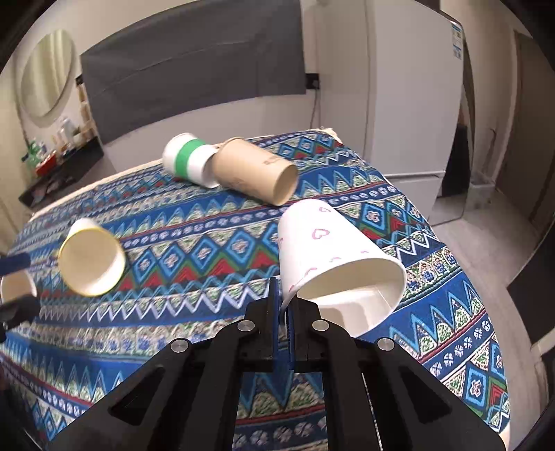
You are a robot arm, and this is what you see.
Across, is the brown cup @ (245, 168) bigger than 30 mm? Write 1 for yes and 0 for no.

1

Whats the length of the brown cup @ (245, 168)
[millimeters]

103 mm.

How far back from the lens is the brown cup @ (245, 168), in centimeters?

22.4 cm.

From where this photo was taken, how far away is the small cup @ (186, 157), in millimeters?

262 mm.

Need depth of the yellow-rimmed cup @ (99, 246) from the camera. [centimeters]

15.9 cm.

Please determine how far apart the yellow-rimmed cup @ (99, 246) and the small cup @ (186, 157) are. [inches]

6.5 in.

